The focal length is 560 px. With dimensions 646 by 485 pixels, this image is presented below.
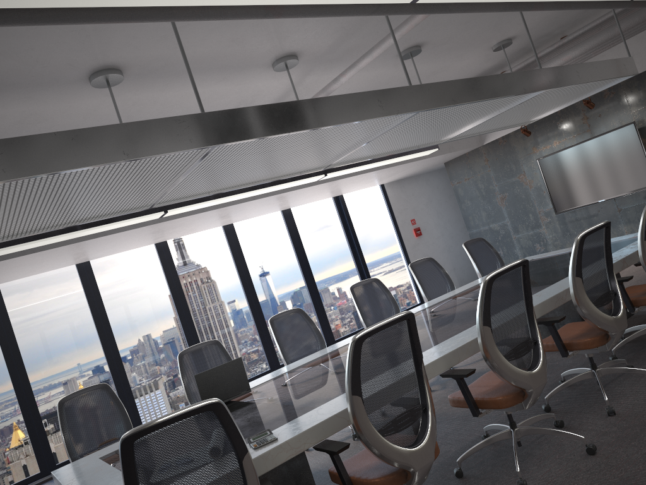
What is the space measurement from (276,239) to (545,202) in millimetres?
4526

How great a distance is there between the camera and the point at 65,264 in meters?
7.28

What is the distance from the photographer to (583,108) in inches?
328

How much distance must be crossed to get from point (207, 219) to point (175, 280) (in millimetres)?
1433

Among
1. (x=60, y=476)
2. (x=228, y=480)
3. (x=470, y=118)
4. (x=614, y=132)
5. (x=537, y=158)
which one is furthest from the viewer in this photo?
(x=537, y=158)

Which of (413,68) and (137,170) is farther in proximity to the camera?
(413,68)

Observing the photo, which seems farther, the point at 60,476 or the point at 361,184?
the point at 361,184

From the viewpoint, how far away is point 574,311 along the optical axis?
515 cm

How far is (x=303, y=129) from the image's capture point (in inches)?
134

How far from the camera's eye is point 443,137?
18.9 ft

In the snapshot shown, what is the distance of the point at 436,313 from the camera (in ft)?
16.2

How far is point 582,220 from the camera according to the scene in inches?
346

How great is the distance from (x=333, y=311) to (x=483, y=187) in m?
3.52

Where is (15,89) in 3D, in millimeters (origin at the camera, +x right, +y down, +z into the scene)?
(-2177, -1078, 3959)

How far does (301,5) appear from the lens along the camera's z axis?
2974 millimetres

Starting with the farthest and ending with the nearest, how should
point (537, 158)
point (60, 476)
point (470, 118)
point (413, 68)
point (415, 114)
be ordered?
point (537, 158), point (413, 68), point (470, 118), point (415, 114), point (60, 476)

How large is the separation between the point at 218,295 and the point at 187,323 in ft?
2.18

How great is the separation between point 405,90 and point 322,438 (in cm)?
241

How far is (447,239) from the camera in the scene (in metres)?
11.6

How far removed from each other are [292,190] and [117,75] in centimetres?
365

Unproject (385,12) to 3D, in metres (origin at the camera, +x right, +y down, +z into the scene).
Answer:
(0.38, -1.38, 3.36)

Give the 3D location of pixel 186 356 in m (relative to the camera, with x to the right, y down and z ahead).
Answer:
(-1.19, 0.99, 4.88)
